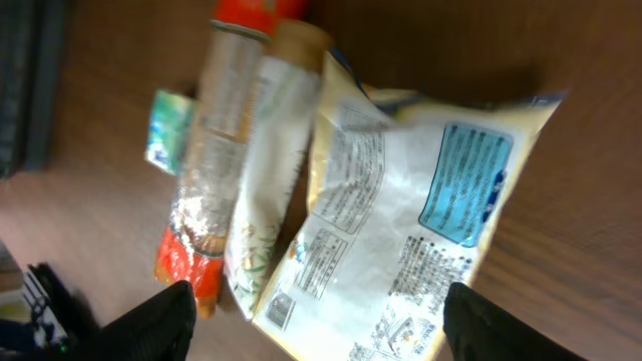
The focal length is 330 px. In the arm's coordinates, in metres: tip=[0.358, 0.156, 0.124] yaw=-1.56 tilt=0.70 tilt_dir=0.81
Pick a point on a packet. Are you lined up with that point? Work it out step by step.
Packet: pixel (415, 169)
Where the gripper would land if lowered vertically: (413, 248)
Gap right in the picture ≈ 0.002 m
Gap up in the picture ≈ 0.043 m
Picture right, in the arm's axes = (cos(yaw), sin(yaw)) = (cos(-1.56), sin(-1.56)) = (0.011, -1.000)
Picture up, in the arm's axes = (-sin(yaw), cos(yaw)) = (1.000, 0.011)
Move = gap right × picture right + gap up × picture up = 0.002 × (0.011, -1.000) + 0.043 × (1.000, 0.011) = (0.043, -0.002) m
Target = tip + move = (0.358, 0.156) + (0.043, -0.002) = (0.401, 0.154) m
Distance to move = √(0.043² + (-0.002)²) = 0.043 m
Lined up (within 0.02 m)? 0.043 ≥ 0.02, so no
